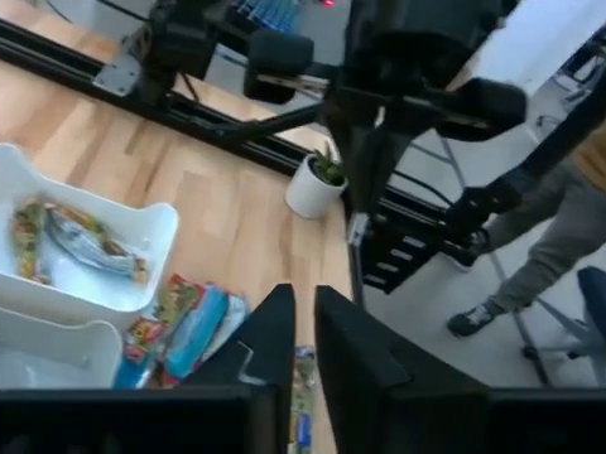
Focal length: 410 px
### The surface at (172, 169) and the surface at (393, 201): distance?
413 mm

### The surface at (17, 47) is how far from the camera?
558 mm

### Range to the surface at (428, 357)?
69 mm

